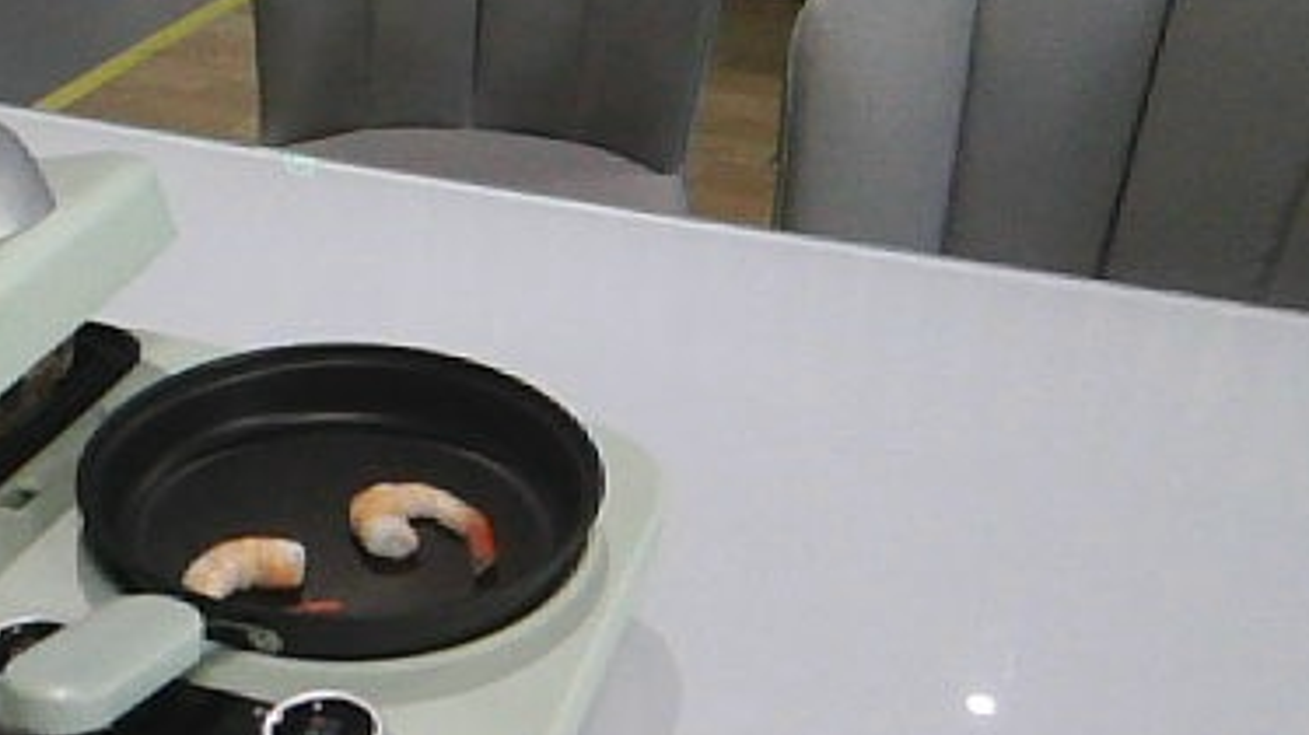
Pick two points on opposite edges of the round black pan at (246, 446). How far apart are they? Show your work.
Actual size ≈ 15.8 cm
Edges: (82, 500), (600, 500)
Apparent size = 600 - 82 = 518 px
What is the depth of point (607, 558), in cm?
52.9
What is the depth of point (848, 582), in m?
0.63
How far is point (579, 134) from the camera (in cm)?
182.0
